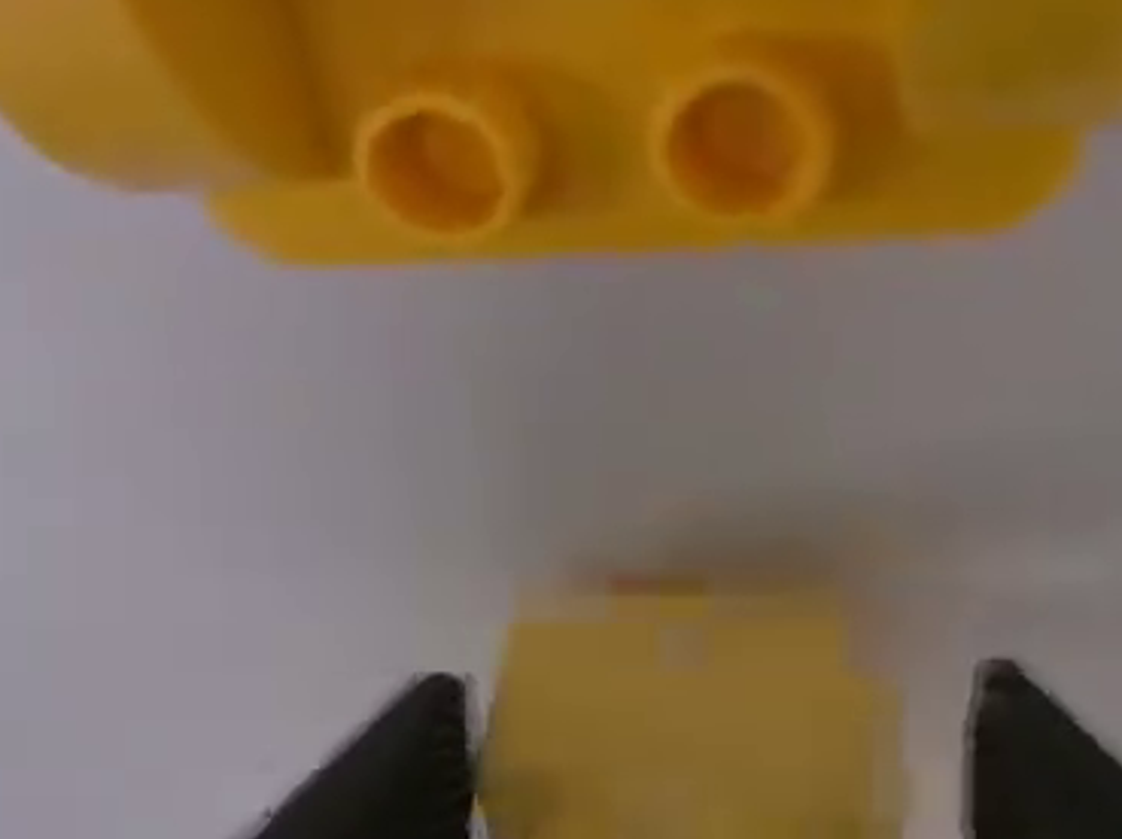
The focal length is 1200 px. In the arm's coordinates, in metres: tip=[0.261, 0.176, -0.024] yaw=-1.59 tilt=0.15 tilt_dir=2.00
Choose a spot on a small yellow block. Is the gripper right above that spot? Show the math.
Small yellow block: pixel (694, 801)
Spot straight below the gripper: (721, 734)
Error right in the picture ≈ 0.000 m
Error up in the picture ≈ 0.005 m (measured parallel to the ground, though from here the point appears below the landing spot)
Picture right, in the arm's axes = (cos(yaw), sin(yaw)) = (cos(-1.59), sin(-1.59)) = (-0.019, -1.000)
Picture up, in the arm's axes = (-sin(yaw), cos(yaw)) = (1.000, -0.019)
Move = error right · picture right + error up · picture up = 0.000 · (-0.019, -1.000) + 0.005 · (1.000, -0.019) = (0.005, 0.000) m
Goal = tip + move = (0.261, 0.176) + (0.005, 0.000) = (0.266, 0.176) m
Distance to move = √(0.005² + 0.000²) = 0.005 m
Lined up (within 0.02 m)? 0.005 < 0.02, so yes
